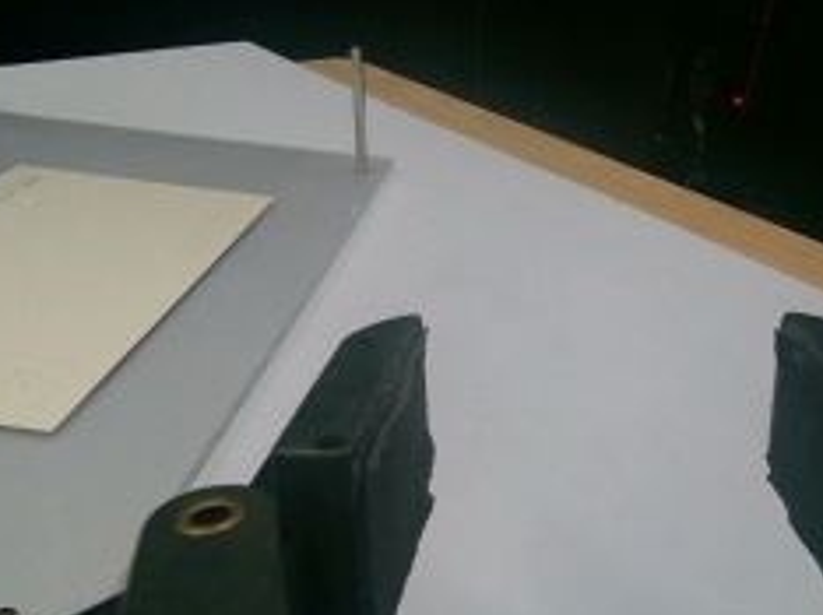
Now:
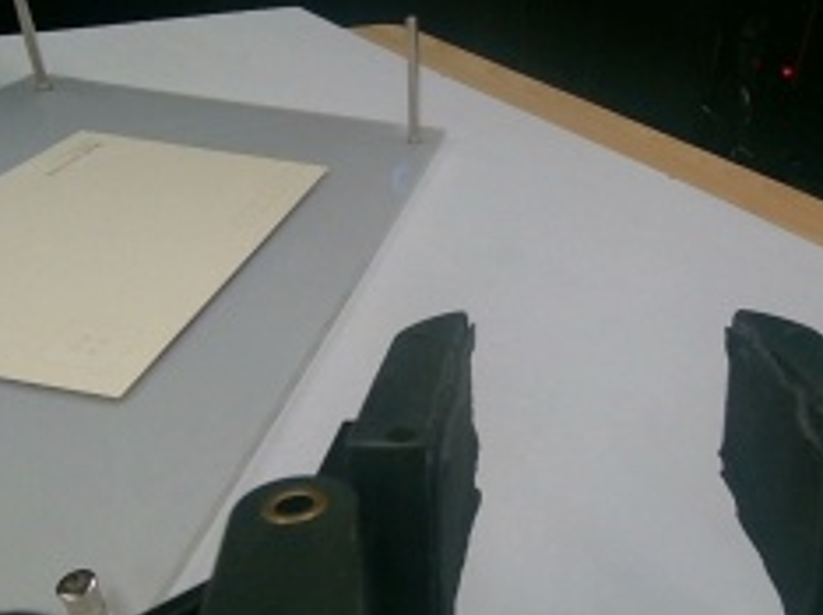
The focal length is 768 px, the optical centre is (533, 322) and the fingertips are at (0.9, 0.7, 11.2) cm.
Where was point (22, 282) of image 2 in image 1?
out of view
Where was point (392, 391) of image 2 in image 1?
[325, 398]
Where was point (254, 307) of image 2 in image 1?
[196, 336]
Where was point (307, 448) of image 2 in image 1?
[249, 473]
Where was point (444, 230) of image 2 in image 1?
[392, 256]
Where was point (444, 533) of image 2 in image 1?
[375, 540]
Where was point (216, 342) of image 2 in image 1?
[155, 372]
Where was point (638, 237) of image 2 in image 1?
[587, 259]
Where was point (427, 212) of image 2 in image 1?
[375, 239]
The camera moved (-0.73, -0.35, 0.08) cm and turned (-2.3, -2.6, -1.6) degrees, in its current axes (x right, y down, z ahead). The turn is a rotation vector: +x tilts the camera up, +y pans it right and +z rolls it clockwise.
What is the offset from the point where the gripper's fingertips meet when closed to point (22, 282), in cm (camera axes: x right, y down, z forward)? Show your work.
Match in image 1: out of view, so can't triangulate
Estimated depth: about 27.7 cm
Right of the camera: about -18.6 cm
Down from the camera: about -1.4 cm
Offset = (right, down, depth) - fingertips = (-18.6, -1.4, 27.7) - (0.9, 0.7, 11.2) = (-19.5, -2.1, 16.5) cm
Between the fingers? no
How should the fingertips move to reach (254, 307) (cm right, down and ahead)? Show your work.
Match in image 1: (196, 336)
Lens distortion: small, but there's too little parallax to triangulate reliably
Estimated depth: about 28.1 cm
Right of the camera = (x - centre x) * depth / focal length = (254 - 533) * 28.1 / 768 = -10.2 cm
Down from the camera = (y - centre y) * depth / focal length = (307 - 322) * 28.1 / 768 = -0.5 cm
Offset = (right, down, depth) - fingertips = (-10.2, -0.5, 28.1) - (0.9, 0.7, 11.2) = (-11.1, -1.2, 16.9) cm
Between the fingers? no
